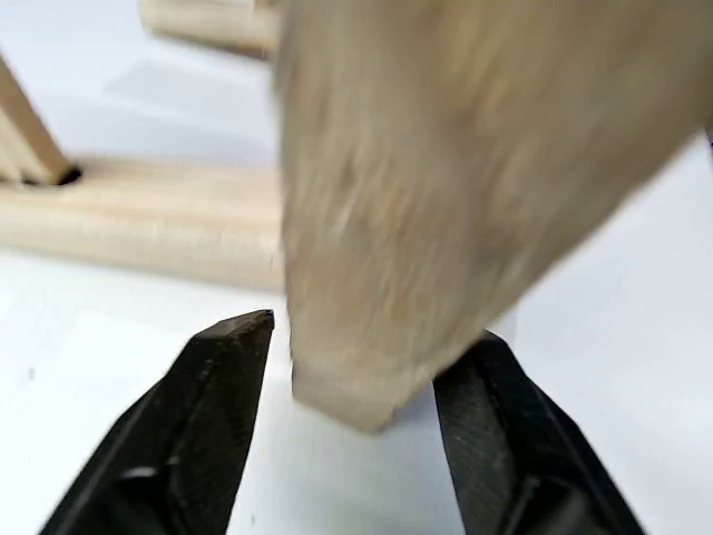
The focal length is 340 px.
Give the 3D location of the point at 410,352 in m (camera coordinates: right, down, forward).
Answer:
(0.011, 0.013, 0.070)

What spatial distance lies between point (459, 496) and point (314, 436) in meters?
0.052

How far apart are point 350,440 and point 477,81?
0.099 m

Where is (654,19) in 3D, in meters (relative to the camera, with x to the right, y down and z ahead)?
(0.032, -0.030, 0.036)

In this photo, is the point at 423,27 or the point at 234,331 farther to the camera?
the point at 234,331

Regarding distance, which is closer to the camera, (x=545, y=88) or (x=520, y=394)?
(x=545, y=88)

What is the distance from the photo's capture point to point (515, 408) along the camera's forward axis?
0.059 meters

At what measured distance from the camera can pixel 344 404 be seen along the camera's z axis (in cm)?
9.9

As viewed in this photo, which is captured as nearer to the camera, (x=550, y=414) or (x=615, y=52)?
(x=615, y=52)

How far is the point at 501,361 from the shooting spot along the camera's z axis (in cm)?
6.7

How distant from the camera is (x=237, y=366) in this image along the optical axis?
0.235 feet

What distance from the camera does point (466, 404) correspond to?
0.220 ft

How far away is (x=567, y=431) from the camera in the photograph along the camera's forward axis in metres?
0.058

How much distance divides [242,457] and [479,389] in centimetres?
5.3

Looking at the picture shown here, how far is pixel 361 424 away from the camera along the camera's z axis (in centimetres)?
10.8

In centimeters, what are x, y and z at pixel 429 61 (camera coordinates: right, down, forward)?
(0.9, -2.8, 4.1)

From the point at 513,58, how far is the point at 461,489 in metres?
0.073

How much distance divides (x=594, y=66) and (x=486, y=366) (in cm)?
4.8

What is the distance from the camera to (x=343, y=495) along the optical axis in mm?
96

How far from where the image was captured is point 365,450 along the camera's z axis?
105 mm

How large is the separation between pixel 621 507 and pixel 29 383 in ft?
0.557
